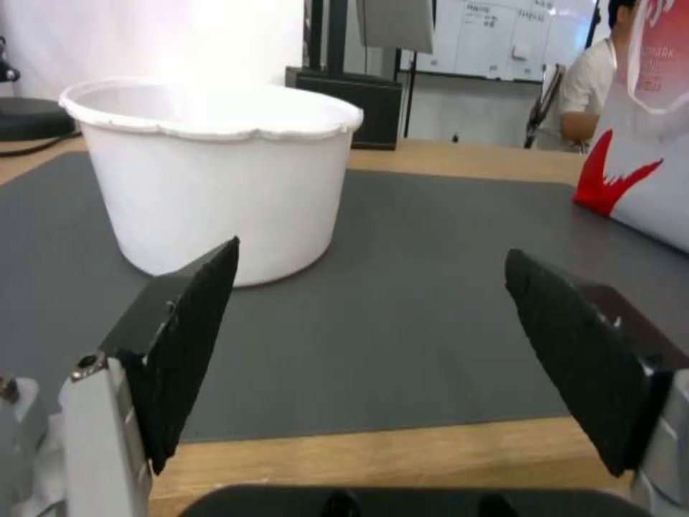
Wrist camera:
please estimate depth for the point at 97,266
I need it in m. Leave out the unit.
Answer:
0.263
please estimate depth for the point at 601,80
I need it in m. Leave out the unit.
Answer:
1.896
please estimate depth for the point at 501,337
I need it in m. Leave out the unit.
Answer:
0.250
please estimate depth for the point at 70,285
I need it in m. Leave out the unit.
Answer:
0.243
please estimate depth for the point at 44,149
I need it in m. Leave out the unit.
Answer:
0.468
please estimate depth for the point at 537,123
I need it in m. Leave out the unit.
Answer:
2.246
